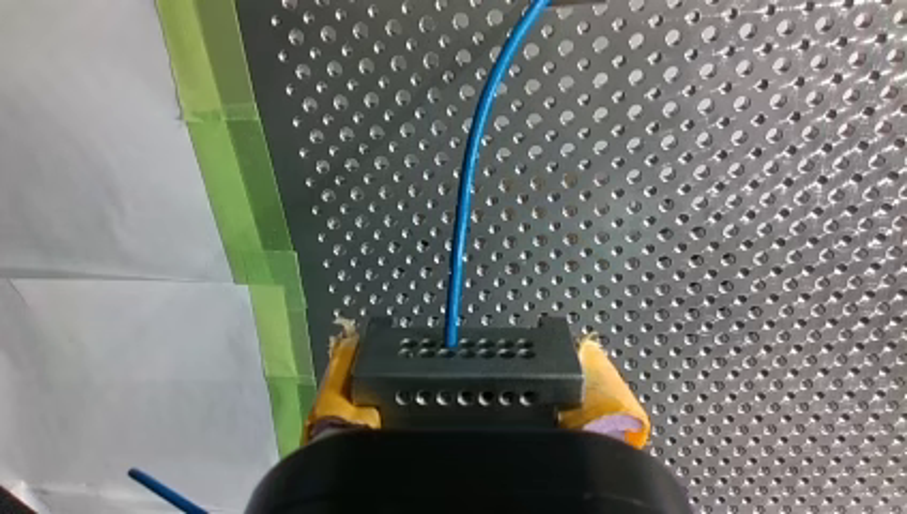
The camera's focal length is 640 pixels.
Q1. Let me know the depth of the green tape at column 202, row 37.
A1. The green tape at column 202, row 37 sits about 16 in away.

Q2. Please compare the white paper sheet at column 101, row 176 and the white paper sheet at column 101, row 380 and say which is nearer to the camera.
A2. The closer one is the white paper sheet at column 101, row 176.

